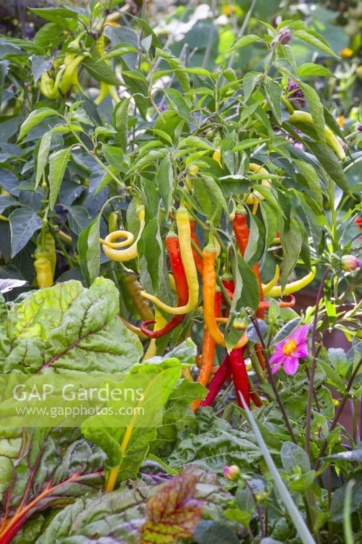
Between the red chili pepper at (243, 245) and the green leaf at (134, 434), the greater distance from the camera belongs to the red chili pepper.
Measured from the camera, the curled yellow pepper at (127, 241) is 117cm away.
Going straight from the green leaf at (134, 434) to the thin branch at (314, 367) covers 20cm.
